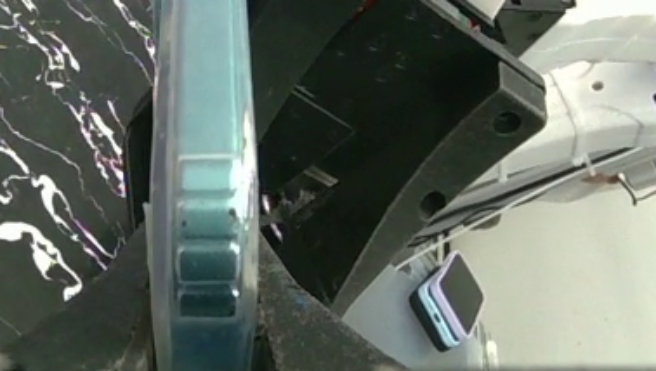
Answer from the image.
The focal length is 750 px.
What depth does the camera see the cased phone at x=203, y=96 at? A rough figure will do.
0.08 m
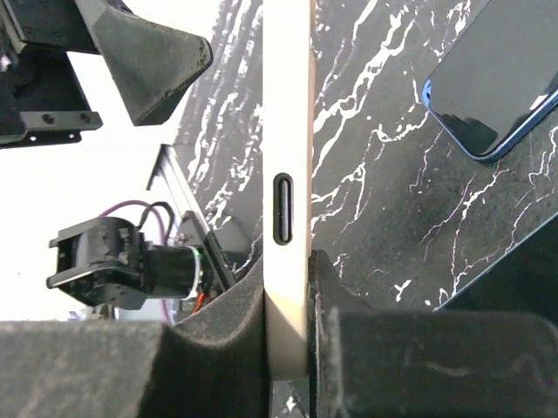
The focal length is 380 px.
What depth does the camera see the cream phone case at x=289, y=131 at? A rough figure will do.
0.10 m
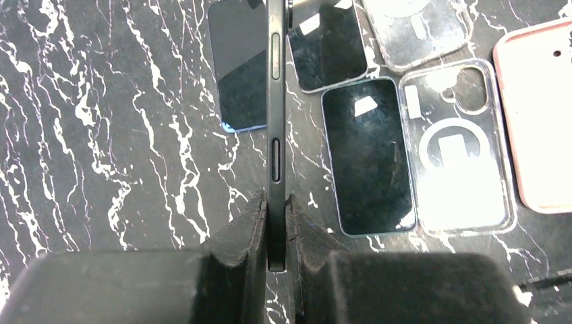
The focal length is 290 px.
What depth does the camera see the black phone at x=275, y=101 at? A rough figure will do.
0.12 m
